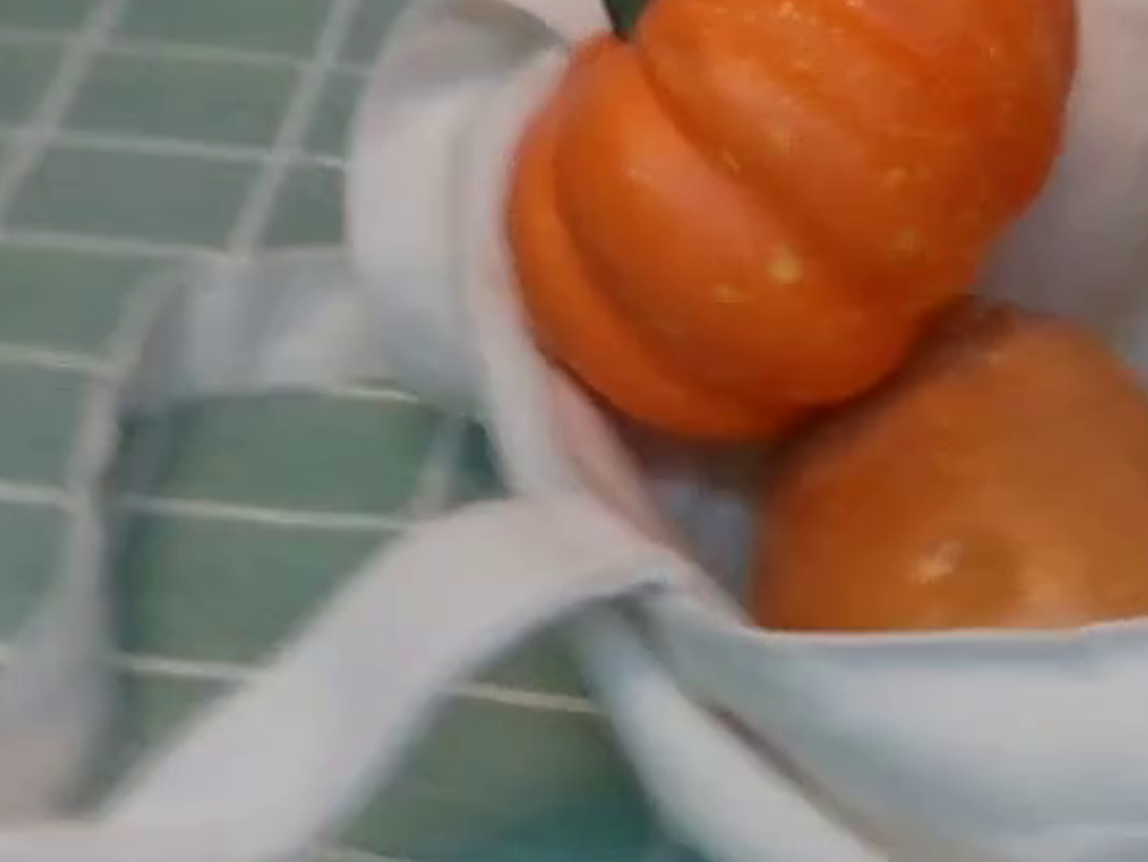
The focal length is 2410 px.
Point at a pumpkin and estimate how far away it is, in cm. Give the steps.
Position in the image: (790, 148)
Edges: (557, 83), (1053, 167)
Span in pixels = √((1053 - 557)² + (167 - 83)²) = 503 px
Real span ≈ 6.5 cm
Distance from the camera = focal length × real span / span in pixels = 2410 × 6.5 / 503 = 31.1 cm
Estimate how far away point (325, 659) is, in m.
0.275
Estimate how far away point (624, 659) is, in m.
0.288
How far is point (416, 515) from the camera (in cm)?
38.1
